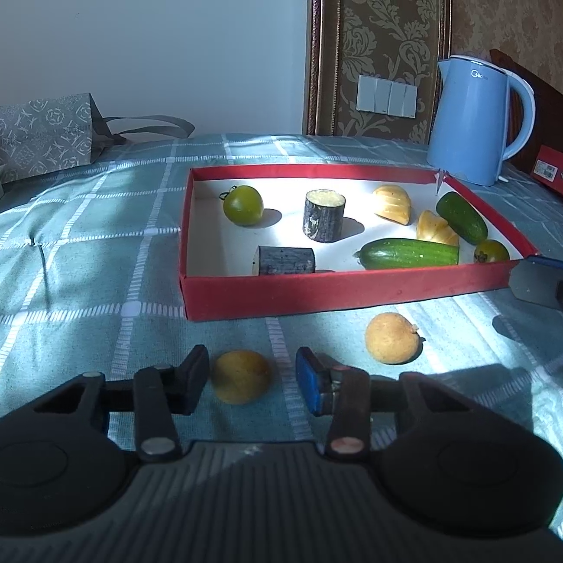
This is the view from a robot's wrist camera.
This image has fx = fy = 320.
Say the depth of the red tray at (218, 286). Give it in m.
roughly 0.173 metres
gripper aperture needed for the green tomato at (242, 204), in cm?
roughly 3.4 centimetres
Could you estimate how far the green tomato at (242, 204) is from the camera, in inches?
roughly 10.4 inches
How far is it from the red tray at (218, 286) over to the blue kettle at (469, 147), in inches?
roughly 20.7 inches
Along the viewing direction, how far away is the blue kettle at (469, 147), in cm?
roughly 43.7 centimetres
